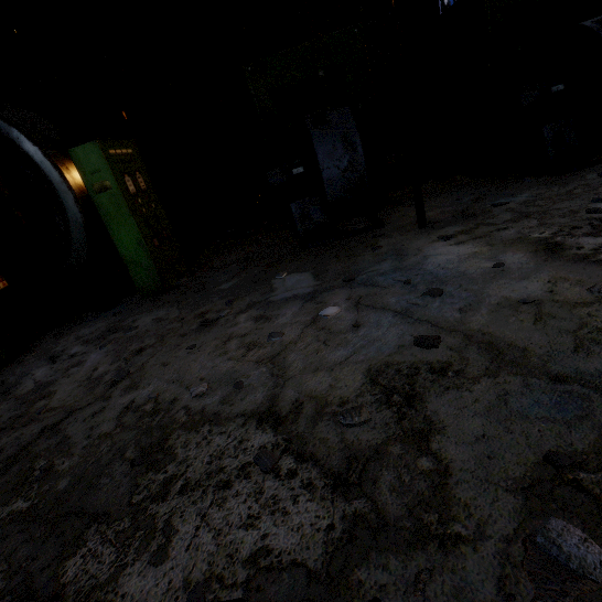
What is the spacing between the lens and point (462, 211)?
5.25m

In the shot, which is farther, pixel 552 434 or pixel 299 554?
pixel 552 434

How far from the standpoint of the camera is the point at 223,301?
15.4 ft

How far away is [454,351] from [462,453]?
0.86 meters

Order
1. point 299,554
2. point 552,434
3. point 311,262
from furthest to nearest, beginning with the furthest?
1. point 311,262
2. point 552,434
3. point 299,554

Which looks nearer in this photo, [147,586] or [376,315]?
[147,586]

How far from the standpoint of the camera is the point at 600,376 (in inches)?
79.8

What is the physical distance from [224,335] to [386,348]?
1.79 metres

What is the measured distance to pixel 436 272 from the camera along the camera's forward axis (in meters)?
3.71

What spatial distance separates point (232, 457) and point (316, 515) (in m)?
0.70

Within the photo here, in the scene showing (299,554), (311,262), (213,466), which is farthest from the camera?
(311,262)

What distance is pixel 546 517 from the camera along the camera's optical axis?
58.7 inches

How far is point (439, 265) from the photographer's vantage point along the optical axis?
3.85 meters

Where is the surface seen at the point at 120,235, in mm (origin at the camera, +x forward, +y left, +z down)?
(5370, 2821, -1029)

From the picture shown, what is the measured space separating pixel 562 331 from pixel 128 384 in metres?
3.62

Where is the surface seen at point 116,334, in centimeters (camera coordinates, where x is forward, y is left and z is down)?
(472, 252, 45)

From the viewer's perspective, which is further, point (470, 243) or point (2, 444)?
point (470, 243)

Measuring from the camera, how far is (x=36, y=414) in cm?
336

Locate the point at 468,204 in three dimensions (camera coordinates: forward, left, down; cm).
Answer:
(546, -254, -148)

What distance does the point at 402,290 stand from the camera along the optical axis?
3.56 metres

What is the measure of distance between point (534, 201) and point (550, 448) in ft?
13.5

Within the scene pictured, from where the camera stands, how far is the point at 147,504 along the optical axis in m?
2.07

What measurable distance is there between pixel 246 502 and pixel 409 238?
392cm
